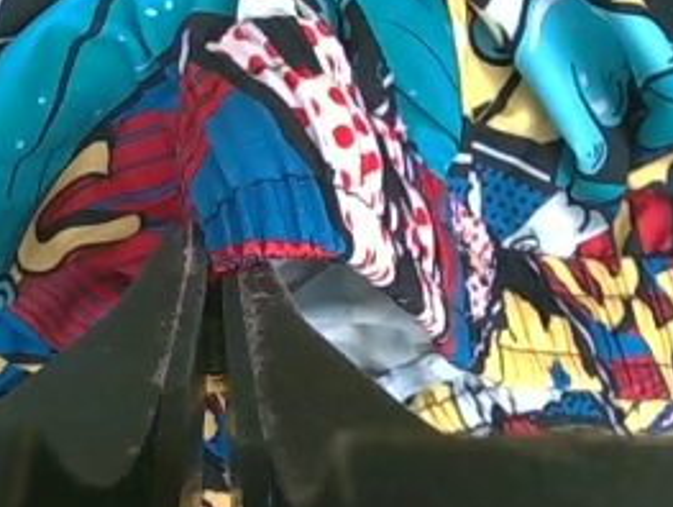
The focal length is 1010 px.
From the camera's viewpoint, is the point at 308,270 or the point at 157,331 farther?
the point at 308,270

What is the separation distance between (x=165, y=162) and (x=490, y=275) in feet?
0.330

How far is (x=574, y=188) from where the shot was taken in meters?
0.283

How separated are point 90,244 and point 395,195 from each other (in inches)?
2.29

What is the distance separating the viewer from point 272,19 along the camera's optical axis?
0.511ft

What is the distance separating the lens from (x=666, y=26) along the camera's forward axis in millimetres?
265

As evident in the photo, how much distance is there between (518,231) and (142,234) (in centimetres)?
13.4

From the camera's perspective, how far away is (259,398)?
0.282 ft

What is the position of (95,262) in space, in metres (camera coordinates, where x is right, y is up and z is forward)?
(-0.043, -0.002, 0.179)

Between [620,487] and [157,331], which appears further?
[157,331]

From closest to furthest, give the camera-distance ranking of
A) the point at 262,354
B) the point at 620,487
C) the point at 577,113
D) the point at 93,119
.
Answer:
the point at 620,487 < the point at 262,354 < the point at 93,119 < the point at 577,113

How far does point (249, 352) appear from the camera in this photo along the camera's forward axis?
9.9 centimetres

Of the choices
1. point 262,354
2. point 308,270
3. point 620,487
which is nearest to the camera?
point 620,487

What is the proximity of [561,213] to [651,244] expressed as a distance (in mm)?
29

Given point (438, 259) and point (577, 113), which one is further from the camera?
point (577, 113)

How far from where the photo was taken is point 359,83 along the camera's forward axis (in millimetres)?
161

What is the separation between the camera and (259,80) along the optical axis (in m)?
0.146

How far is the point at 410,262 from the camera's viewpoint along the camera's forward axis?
0.158 metres

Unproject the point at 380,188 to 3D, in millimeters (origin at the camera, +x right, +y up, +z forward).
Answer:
(6, 10, 151)

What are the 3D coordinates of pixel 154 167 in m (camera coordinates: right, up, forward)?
(-0.032, 0.015, 0.173)

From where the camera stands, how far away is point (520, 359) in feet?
0.833

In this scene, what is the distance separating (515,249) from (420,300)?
12.1 centimetres
